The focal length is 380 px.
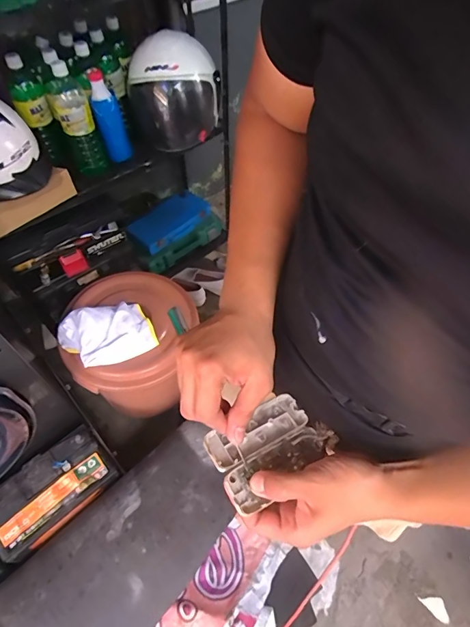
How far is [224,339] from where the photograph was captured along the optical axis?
1.149ft

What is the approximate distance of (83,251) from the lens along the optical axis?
111.0cm

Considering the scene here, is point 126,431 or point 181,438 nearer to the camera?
point 181,438

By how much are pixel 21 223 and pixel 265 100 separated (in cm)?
74.4

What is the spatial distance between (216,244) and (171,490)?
0.895m

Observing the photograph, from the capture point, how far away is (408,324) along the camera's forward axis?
26.6 centimetres

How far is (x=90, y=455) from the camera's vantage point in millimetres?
1015

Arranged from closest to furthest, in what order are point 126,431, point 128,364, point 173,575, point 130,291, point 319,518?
1. point 319,518
2. point 173,575
3. point 128,364
4. point 130,291
5. point 126,431

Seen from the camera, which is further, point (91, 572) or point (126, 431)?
point (126, 431)

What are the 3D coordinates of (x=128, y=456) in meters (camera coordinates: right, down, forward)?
(-0.343, 0.462, 1.235)

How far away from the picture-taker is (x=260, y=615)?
3.054 feet

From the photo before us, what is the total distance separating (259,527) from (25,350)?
1.267 m

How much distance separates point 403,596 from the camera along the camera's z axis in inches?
42.22

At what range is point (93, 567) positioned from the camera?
0.862 m

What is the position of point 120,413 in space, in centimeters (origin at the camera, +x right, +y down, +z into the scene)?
(-39.7, 34.7, 132.7)

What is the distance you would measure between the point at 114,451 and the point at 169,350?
461 mm

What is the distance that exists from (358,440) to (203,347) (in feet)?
0.607

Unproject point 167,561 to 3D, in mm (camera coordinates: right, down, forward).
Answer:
(-152, 553, 853)

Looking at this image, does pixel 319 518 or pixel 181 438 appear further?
pixel 181 438

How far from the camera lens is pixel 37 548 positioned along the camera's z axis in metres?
0.964

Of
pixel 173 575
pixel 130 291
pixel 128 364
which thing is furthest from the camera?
pixel 130 291

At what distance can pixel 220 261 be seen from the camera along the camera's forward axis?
167.4 centimetres

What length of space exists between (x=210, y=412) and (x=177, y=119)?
3.011 ft
